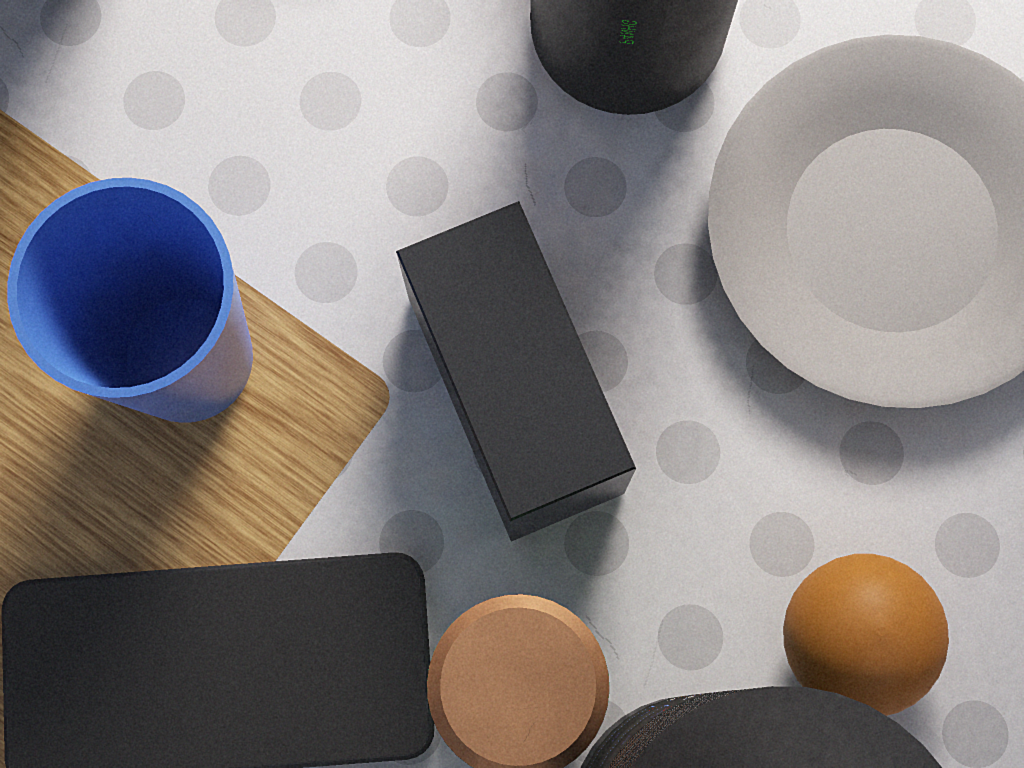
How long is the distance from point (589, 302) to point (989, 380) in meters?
0.15

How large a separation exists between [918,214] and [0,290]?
34.9 centimetres

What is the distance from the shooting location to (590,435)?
1.917ft

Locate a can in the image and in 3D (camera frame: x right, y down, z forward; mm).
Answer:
(518, 684), at (2, 87, 507)

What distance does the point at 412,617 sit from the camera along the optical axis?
0.64 meters

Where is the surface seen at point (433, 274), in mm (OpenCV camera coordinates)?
(-27, -37, 595)

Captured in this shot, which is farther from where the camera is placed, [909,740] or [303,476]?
[303,476]

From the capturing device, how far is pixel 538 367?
589 millimetres

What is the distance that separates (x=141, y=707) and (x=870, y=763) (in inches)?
12.87

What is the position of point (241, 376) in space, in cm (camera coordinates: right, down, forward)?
(-9.8, -0.3, 63.8)

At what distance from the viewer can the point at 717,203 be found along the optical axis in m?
0.65

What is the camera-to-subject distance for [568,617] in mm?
513

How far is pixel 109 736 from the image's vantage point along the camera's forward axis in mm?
628

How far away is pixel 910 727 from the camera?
63.6 cm

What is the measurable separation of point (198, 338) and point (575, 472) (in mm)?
165

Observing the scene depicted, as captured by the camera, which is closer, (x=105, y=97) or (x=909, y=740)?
(x=909, y=740)

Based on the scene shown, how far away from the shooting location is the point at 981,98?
2.179ft

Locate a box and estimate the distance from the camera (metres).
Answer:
[516, 371], 0.588 metres

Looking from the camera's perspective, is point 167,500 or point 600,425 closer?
point 600,425
